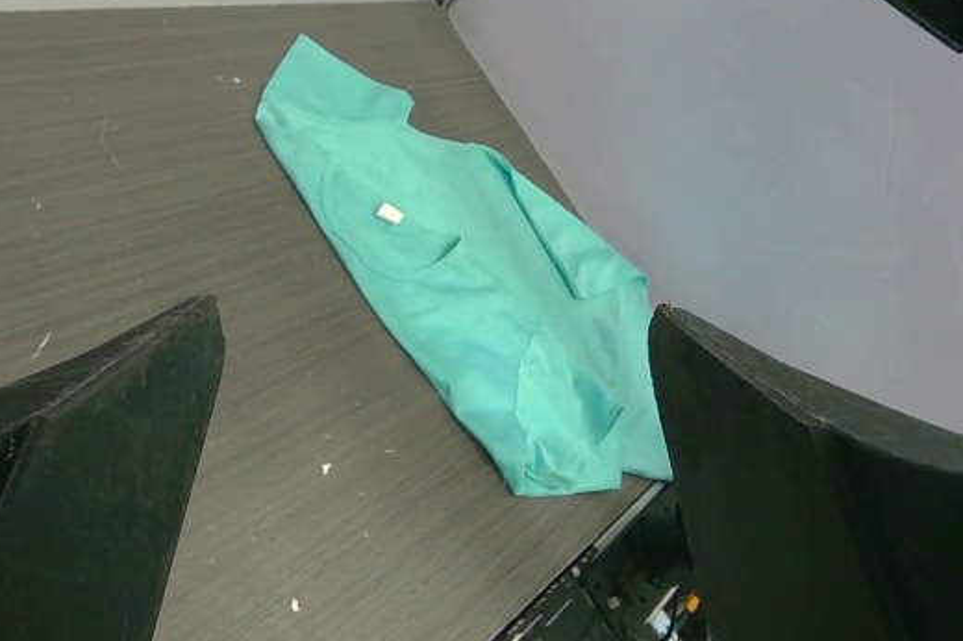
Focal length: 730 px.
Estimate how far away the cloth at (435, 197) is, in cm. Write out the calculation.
Actual size ≈ 62.5 cm
Opposite edges: (319, 47), (650, 476)
Apparent size = √((650 - 319)² + (476 - 47)²) = 542 px
Distance from the camera = focal length × actual size / apparent size = 730 × 62.5 / 542 = 84.2 cm
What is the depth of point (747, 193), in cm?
89.5
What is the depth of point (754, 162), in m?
0.881
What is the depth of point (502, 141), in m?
0.992
